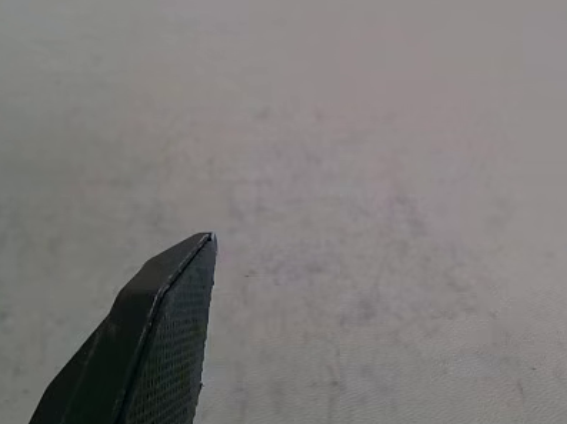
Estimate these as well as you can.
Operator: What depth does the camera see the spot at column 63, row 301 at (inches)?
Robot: 7.2 in.
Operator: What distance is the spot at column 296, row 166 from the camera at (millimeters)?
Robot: 228 mm.
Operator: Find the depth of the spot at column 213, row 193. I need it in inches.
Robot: 8.5 in.
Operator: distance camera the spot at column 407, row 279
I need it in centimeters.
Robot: 18.9 cm.
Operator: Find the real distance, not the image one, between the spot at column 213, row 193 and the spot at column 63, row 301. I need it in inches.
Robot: 2.5 in.
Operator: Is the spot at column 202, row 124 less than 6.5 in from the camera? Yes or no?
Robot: No.
